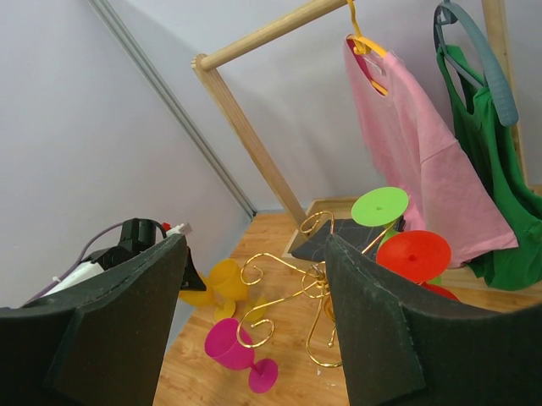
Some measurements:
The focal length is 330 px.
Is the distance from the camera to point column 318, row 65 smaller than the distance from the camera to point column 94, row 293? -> No
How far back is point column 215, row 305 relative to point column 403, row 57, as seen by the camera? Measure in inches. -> 10.6 in
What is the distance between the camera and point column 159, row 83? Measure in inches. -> 40.1 in
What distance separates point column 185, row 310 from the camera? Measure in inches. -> 41.0 in
